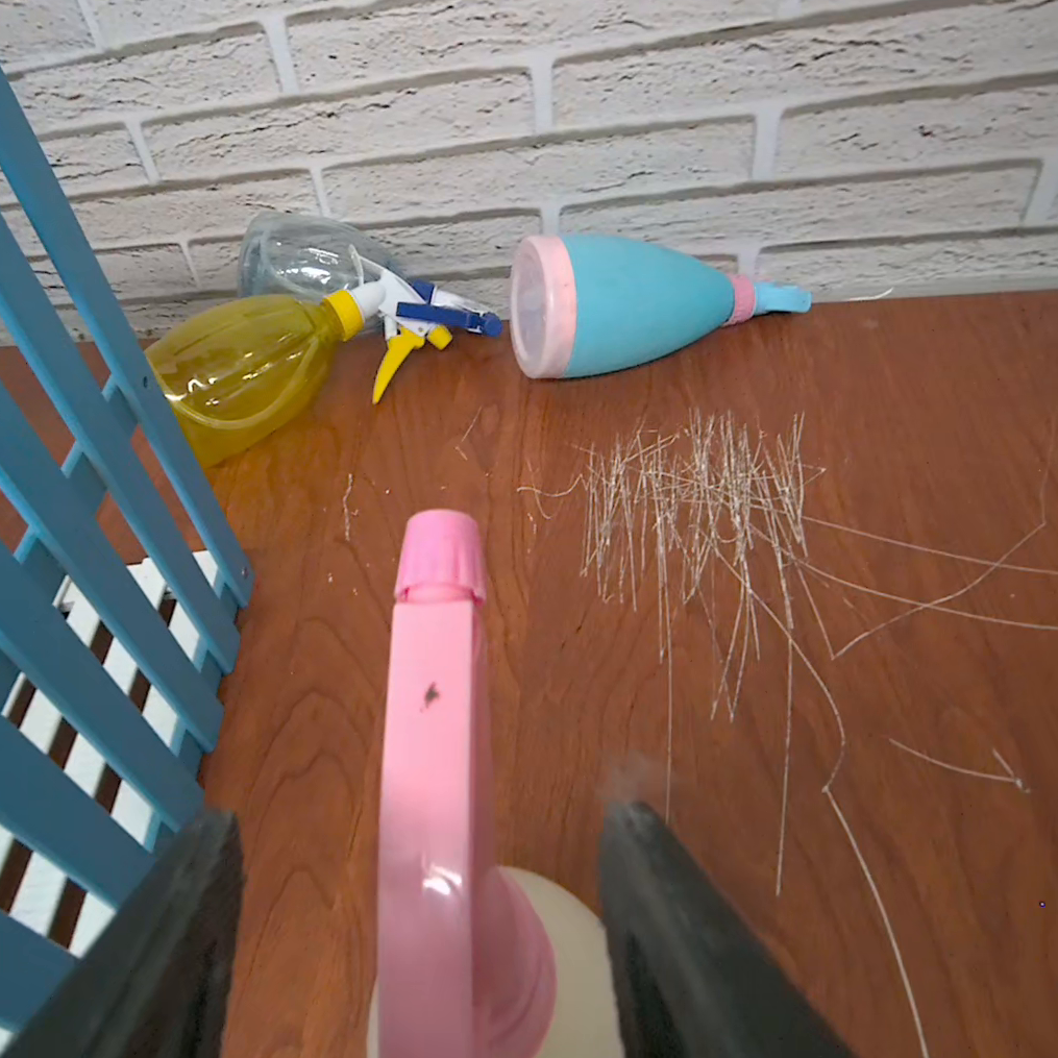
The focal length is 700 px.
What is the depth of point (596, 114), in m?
0.474
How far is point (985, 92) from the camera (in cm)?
42.5
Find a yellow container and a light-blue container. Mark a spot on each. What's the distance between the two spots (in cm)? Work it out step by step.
Yellow container: pixel (243, 364), depth ~ 46.1 cm
Light-blue container: pixel (611, 298), depth ~ 41.9 cm
Gap in the image plane ~ 23.3 cm
Depth gap = 46.1 - 41.9 = 4.2 cm
Total distance = sqrt(gap in the image plane**2 + depth gap**2) = sqrt(23.3**2 + 4.2**2) = 23.7 cm
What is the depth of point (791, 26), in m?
0.422
